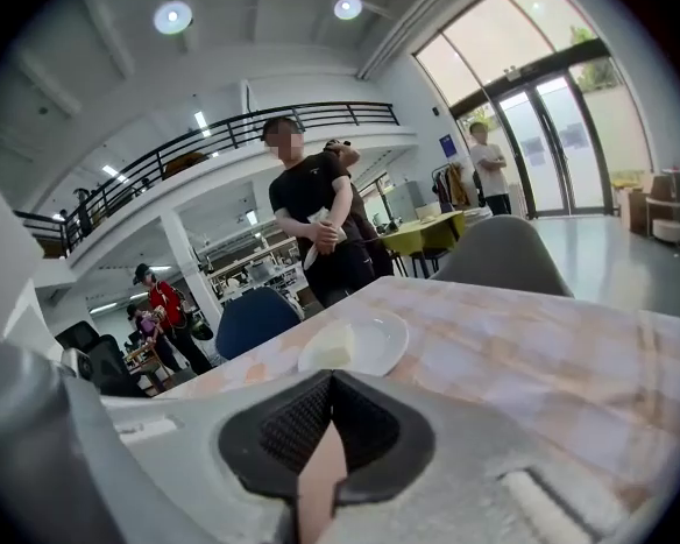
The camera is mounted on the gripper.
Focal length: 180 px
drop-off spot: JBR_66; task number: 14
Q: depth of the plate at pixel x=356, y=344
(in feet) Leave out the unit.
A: 0.7
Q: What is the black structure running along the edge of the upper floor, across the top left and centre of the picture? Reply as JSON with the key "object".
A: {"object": "railing"}
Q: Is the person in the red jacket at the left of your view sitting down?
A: No, that person is on their feet.
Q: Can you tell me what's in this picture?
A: My gripper is in front of a table with a checkered cloth and a white plate holding a pale item, in a large bright room with several people in the background.
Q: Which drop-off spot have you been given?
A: Drop-off spot JBR_66
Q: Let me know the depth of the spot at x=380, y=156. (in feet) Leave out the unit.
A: 13.0
